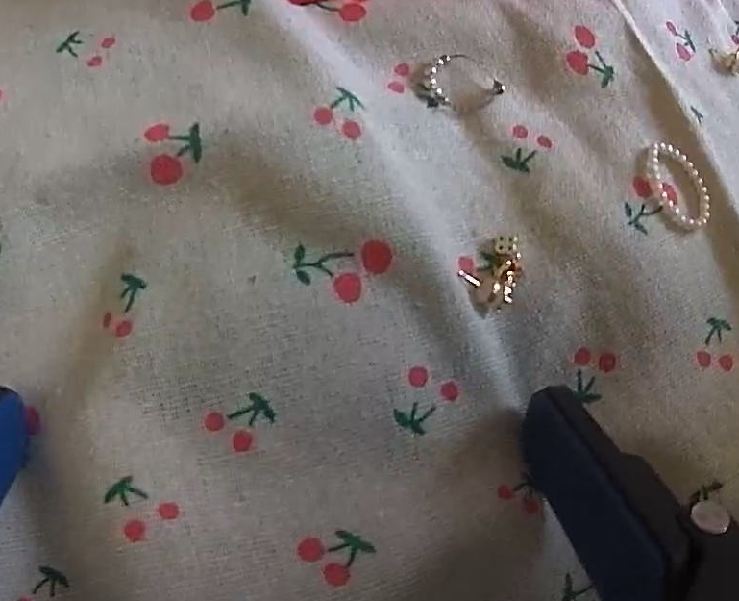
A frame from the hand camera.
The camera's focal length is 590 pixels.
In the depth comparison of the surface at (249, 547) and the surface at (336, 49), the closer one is the surface at (249, 547).
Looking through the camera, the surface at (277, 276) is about 108 mm away.
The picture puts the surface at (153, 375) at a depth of 98 mm.
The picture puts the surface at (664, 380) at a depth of 112 mm.
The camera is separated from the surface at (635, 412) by 110 mm.
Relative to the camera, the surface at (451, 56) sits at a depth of 132 mm.
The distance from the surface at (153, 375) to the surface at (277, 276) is 29 mm.
